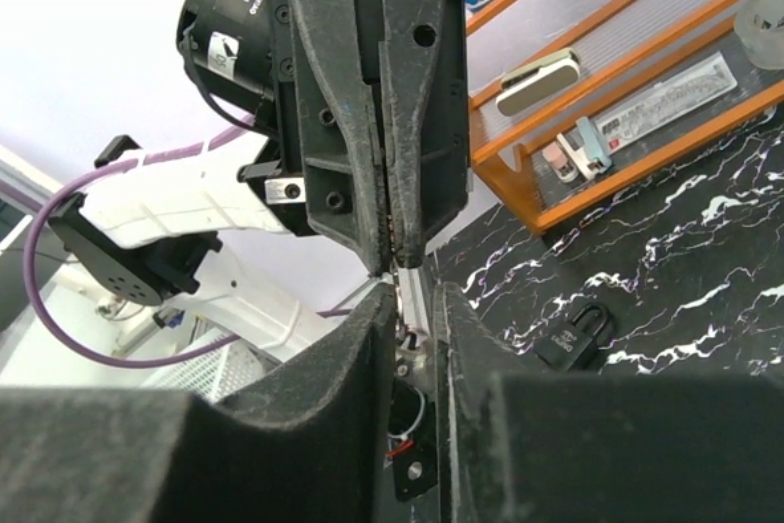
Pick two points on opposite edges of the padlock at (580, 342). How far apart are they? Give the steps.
Actual span ≈ 4.7 cm
Endpoints: (564, 323), (593, 357)
Apparent span = √((593 - 564)² + (357 - 323)²) = 45 px
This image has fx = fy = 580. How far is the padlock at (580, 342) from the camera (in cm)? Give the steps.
Depth = focal length · actual span / apparent span = 580 · 4.7 / 45 = 60.6 cm
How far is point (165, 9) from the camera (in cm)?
69.2
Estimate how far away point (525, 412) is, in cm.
3.6
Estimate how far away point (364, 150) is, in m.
0.157
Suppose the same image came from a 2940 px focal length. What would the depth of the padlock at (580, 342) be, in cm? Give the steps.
Depth = focal length · actual span / apparent span = 2940 · 4.7 / 45 = 307.1 cm
